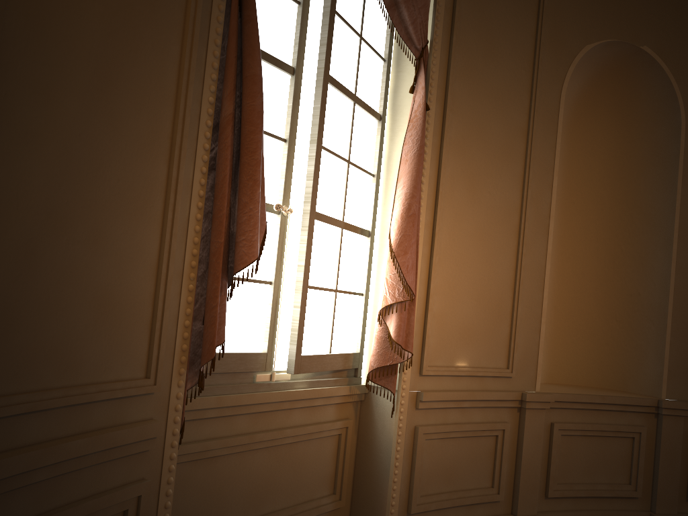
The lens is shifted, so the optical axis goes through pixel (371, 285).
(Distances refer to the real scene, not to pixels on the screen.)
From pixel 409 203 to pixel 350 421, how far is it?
1152mm

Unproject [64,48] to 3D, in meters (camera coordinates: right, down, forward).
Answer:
(-0.73, -0.57, 1.42)

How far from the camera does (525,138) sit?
3507 mm

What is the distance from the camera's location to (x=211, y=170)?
81.7 inches

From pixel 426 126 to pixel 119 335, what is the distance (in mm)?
1944

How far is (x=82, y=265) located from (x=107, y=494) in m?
0.64

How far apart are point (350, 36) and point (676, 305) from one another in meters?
2.66

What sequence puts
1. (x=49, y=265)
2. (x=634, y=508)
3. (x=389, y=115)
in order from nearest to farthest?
1. (x=49, y=265)
2. (x=389, y=115)
3. (x=634, y=508)

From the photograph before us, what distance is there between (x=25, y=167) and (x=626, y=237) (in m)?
3.79

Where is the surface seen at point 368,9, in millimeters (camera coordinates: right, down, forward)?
(-15, -1378, 2977)

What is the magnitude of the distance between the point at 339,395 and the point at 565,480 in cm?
164

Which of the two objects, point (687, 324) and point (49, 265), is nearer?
point (49, 265)

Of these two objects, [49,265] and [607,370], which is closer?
[49,265]

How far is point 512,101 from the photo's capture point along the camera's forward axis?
345 cm

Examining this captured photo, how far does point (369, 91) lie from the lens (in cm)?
305

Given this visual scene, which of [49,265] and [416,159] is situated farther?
[416,159]

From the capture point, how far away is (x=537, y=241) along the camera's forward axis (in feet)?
11.7

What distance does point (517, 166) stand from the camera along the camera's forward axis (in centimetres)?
348

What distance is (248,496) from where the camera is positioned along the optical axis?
8.42ft

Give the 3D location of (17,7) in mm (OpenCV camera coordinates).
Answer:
(-762, -599, 1284)

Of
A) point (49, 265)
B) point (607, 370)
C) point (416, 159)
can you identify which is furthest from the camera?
point (607, 370)

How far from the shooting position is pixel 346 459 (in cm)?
306

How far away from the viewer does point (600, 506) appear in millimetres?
3725
